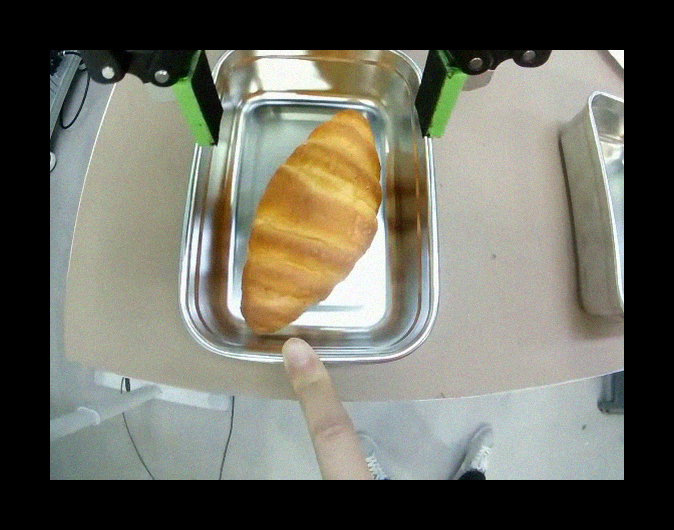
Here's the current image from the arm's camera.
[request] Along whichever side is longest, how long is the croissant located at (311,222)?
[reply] Roughly 125 mm at its longest.
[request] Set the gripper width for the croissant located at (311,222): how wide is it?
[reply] Around 63 mm across.
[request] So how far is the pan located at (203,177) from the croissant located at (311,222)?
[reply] They're about 63 mm apart.
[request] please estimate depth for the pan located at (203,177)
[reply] It's about 185 mm away.
